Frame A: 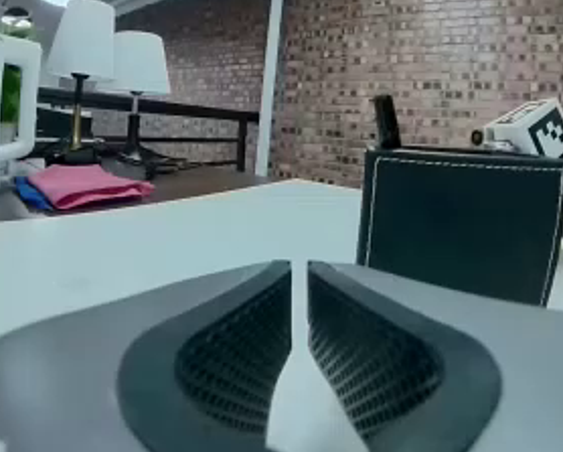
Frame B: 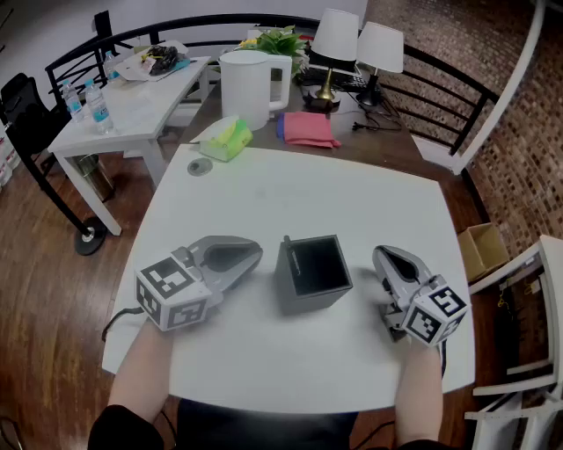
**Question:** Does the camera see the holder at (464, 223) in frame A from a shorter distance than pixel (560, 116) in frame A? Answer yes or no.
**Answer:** Yes

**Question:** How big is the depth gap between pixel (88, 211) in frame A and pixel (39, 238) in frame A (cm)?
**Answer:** Roughly 10.5 cm farther from the camera.

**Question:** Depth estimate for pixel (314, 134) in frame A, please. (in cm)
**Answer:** Estimated at 228.2 cm.

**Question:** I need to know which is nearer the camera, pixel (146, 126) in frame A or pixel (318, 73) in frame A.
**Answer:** Going with pixel (318, 73) in frame A.

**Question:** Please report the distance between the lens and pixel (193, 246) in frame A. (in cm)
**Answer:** Roughly 32.3 cm from the viewpoint.

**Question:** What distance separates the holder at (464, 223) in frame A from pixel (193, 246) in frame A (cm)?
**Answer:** I get 26.4 cm.

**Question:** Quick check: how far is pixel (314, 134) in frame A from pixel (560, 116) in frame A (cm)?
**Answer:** Straight line: 215.0 cm.

